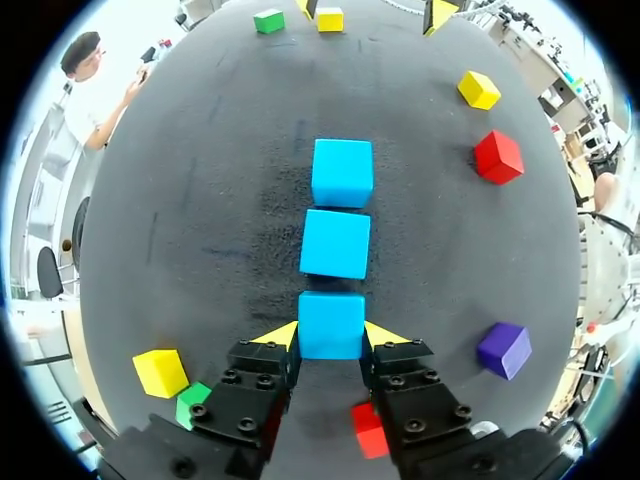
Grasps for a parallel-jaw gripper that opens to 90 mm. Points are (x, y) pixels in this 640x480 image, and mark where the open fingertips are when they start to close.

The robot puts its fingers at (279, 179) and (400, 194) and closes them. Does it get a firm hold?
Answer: Yes

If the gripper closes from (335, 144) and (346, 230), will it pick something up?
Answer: No

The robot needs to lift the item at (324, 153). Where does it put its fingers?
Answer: [[297, 180], [383, 183]]

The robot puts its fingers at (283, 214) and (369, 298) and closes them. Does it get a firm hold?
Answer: Yes

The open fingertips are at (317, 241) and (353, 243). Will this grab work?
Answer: No

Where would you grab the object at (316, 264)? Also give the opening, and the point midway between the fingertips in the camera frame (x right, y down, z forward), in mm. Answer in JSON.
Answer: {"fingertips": [[288, 243], [380, 253]], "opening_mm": 53, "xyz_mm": [3, 2, 118]}

